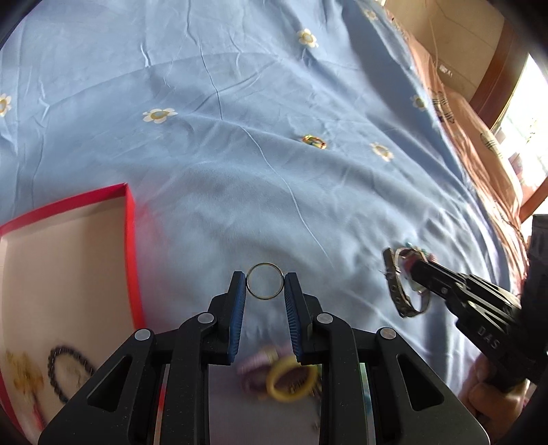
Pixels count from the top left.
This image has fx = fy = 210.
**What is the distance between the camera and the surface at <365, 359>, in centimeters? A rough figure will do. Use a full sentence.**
From the lens, the surface at <365, 359> is about 6 centimeters away.

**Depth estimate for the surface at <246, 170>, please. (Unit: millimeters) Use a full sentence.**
From where the picture was taken, the surface at <246, 170> is about 196 millimeters away.

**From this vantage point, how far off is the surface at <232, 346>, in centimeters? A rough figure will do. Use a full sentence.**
In camera coordinates, the surface at <232, 346> has a depth of 7 centimeters.

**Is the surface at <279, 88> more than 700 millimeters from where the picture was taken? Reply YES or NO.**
NO

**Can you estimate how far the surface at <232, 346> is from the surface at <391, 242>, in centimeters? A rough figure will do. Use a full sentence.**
The estimated distance from the surface at <232, 346> to the surface at <391, 242> is 19 centimeters.

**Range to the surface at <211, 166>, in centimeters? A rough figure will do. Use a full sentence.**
From the lens, the surface at <211, 166> is about 19 centimeters away.

